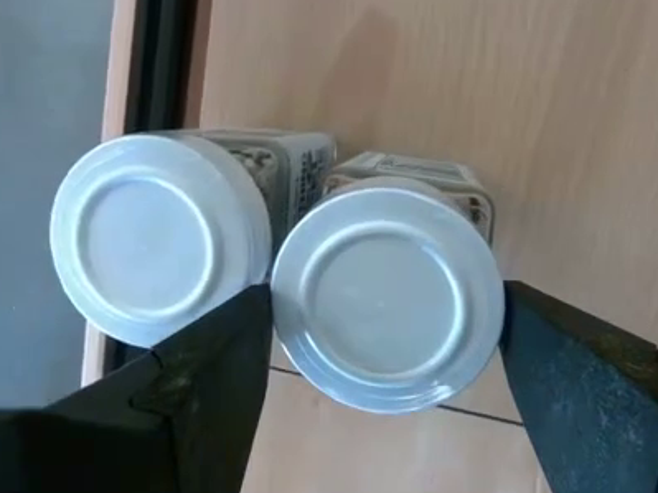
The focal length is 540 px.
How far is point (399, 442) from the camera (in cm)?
27.0
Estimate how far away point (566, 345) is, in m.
0.078
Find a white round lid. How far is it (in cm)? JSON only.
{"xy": [388, 284], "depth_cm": 10.4}
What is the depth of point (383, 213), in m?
0.102
